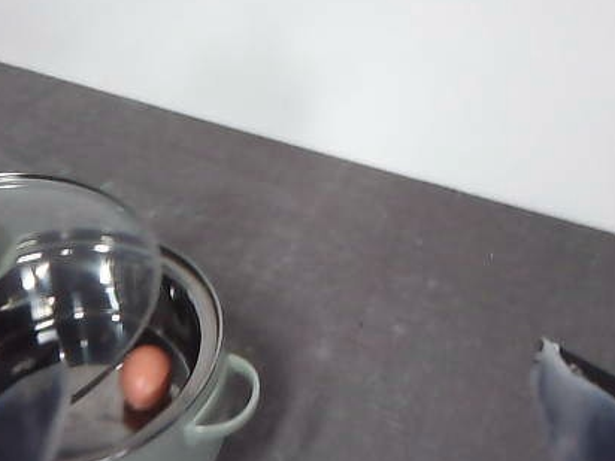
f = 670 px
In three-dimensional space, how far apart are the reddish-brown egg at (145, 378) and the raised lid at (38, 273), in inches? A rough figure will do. Approximately 5 inches
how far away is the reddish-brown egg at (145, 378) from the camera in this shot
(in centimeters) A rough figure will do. Approximately 53 centimeters
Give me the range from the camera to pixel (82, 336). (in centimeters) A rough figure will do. Approximately 59 centimeters
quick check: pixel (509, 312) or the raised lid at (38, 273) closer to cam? The raised lid at (38, 273)
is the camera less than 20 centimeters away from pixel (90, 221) No
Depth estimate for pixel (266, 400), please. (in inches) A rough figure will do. Approximately 24 inches
